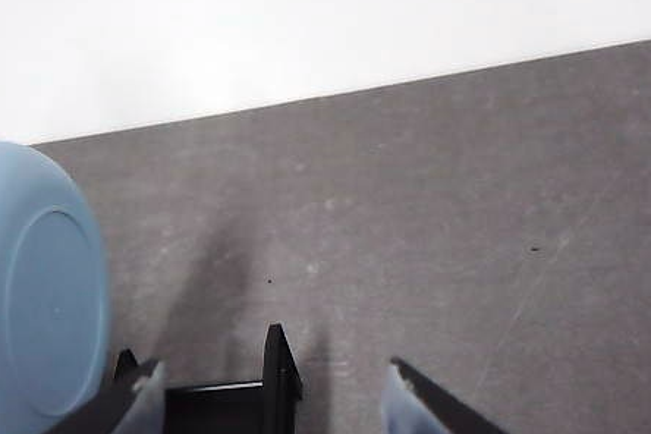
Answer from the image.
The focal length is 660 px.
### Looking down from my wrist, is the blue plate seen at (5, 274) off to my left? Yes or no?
yes

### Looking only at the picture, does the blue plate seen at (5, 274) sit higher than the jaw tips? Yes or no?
yes

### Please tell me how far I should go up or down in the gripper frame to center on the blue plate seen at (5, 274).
down by 0.058 metres

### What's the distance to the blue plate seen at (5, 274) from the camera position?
0.326 metres

